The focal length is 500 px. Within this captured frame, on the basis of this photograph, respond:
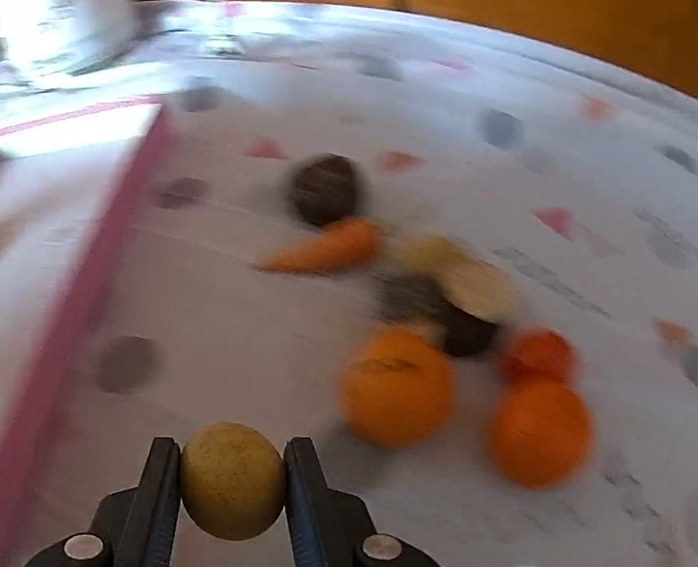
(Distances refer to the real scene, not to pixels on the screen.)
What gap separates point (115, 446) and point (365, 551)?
0.138m

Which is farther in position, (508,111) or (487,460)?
(508,111)

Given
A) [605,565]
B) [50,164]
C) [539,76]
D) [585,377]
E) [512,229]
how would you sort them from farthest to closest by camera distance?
1. [539,76]
2. [50,164]
3. [512,229]
4. [585,377]
5. [605,565]

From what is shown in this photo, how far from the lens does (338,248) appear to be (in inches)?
9.27

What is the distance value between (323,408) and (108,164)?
0.229 meters

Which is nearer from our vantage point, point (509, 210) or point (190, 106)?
point (509, 210)

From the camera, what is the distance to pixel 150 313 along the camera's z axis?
0.219m

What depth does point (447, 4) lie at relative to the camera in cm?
41.5

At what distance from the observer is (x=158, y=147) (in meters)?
0.301

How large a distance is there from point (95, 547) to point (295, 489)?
0.136ft

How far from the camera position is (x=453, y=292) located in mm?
200

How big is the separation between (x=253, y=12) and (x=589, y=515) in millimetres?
508

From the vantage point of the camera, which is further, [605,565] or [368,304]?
[368,304]

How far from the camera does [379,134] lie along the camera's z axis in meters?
0.328

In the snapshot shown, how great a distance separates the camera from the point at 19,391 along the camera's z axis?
5.88 inches

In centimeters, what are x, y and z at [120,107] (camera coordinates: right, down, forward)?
(-15.7, -13.0, 31.5)

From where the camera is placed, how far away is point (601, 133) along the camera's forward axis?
1.008 feet

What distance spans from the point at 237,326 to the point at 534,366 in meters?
0.128

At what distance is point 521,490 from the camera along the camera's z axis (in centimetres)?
17.0

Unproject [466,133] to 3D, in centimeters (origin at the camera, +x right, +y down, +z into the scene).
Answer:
(8.4, -10.2, 32.6)

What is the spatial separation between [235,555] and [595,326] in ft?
0.625

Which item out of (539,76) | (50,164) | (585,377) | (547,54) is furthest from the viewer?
(547,54)

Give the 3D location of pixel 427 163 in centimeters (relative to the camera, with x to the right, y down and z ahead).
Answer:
(5.2, -7.5, 30.7)
